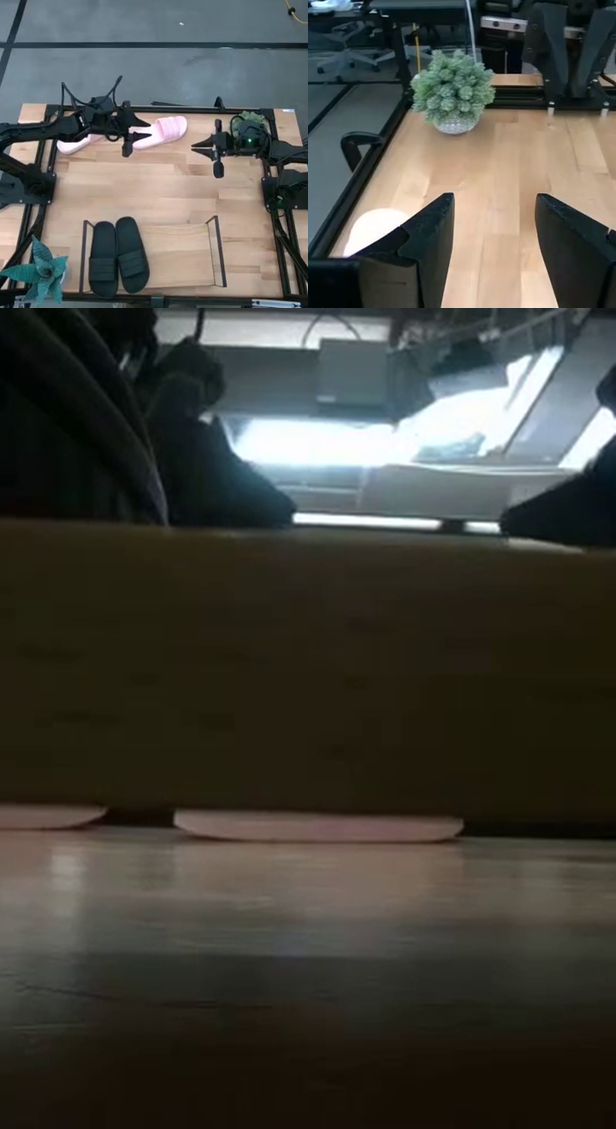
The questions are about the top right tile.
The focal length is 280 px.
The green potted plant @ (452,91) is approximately 0.123 m in width.
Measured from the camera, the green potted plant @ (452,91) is 0.448 m away.
